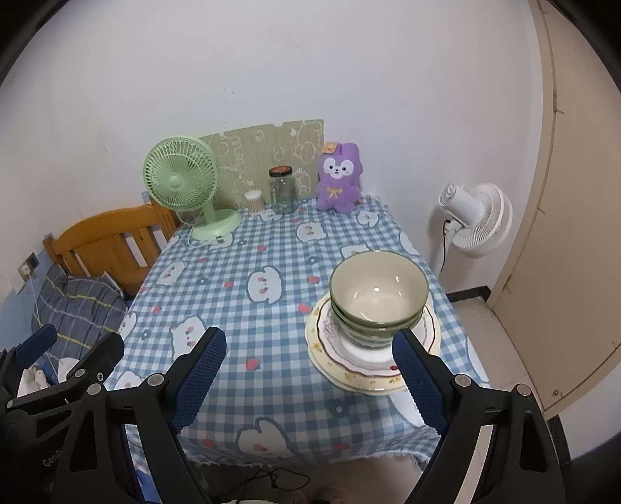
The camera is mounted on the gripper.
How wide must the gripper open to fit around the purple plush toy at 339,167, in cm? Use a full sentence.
The span of the purple plush toy at 339,167 from edge to edge is 12.4 centimeters.
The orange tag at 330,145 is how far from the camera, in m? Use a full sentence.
From where the picture was taken, the orange tag at 330,145 is about 0.674 meters away.
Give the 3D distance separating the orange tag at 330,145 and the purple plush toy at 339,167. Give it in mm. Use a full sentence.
The estimated distance from the purple plush toy at 339,167 to the orange tag at 330,145 is 83 millimeters.
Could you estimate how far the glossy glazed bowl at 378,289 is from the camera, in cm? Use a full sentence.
From the viewpoint of this photo, the glossy glazed bowl at 378,289 is 32.6 centimeters away.
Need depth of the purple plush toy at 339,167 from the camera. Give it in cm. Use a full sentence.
Relative to the camera, the purple plush toy at 339,167 sits at a depth of 66.4 centimeters.
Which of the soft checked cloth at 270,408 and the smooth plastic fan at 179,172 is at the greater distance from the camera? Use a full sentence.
Of the two, the soft checked cloth at 270,408 and the smooth plastic fan at 179,172, the farther is the smooth plastic fan.
